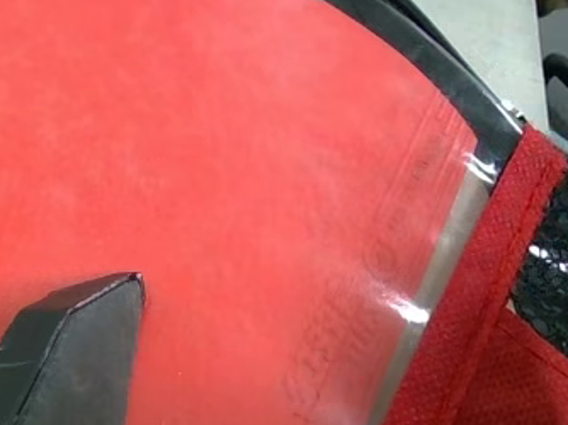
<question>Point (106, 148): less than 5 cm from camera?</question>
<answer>no</answer>
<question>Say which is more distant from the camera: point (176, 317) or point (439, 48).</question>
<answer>The more distant is point (439, 48).</answer>
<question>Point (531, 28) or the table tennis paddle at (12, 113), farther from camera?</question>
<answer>The farther one is point (531, 28).</answer>
